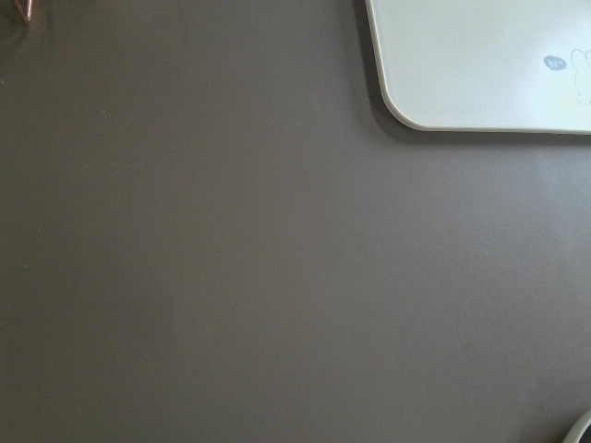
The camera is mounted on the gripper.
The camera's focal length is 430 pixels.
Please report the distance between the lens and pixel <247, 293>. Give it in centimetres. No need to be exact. approx. 28 cm
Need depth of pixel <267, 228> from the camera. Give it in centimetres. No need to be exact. approx. 30 cm
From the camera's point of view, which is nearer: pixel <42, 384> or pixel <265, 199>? pixel <42, 384>
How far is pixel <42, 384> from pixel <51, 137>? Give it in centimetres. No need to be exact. approx. 15 cm
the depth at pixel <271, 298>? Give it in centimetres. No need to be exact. approx. 29 cm
